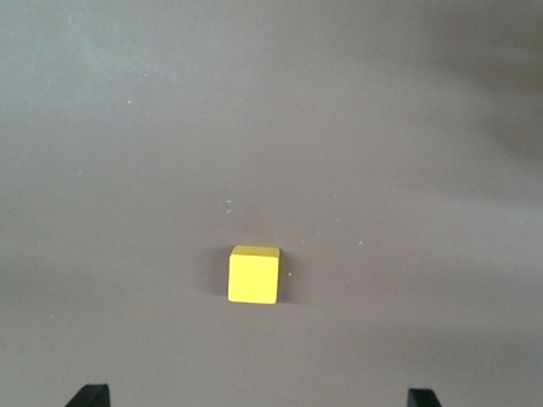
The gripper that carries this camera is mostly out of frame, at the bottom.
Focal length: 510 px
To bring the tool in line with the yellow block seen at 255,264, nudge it left.
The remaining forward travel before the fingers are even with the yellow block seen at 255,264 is 34.5 cm.
